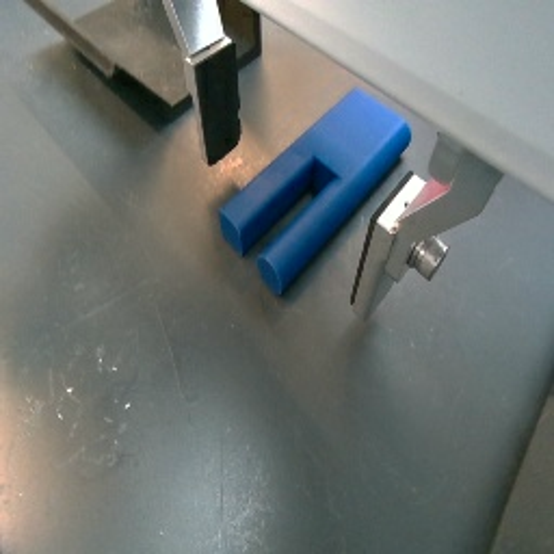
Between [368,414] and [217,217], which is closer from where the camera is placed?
[368,414]

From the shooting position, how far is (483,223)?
0.535 feet

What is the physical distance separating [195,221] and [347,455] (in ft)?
0.343

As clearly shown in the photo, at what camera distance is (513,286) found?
147 millimetres

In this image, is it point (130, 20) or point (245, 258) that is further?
point (130, 20)

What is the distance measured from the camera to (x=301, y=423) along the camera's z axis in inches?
4.83

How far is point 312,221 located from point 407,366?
0.192 feet

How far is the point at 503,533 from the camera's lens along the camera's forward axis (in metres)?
0.098

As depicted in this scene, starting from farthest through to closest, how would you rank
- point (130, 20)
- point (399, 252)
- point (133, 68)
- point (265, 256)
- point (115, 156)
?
1. point (130, 20)
2. point (133, 68)
3. point (115, 156)
4. point (265, 256)
5. point (399, 252)

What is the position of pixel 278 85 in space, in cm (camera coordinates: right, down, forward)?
(0.5, -9.3, 21.6)

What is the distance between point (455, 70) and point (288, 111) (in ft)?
0.497

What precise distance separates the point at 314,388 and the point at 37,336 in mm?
115

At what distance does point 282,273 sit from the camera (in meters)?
0.137

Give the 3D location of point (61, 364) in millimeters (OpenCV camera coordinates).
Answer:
(-84, 26, 134)

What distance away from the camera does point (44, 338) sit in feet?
0.457

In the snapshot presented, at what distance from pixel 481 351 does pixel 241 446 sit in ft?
0.323

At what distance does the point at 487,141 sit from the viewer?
62 millimetres

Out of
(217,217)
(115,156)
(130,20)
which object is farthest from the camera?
(130,20)

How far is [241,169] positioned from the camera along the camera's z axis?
182 millimetres

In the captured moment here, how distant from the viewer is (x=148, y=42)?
22.9 cm

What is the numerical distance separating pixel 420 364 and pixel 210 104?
12.4 cm

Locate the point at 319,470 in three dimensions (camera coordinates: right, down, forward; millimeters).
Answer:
(17, 50, 115)

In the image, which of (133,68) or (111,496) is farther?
(133,68)
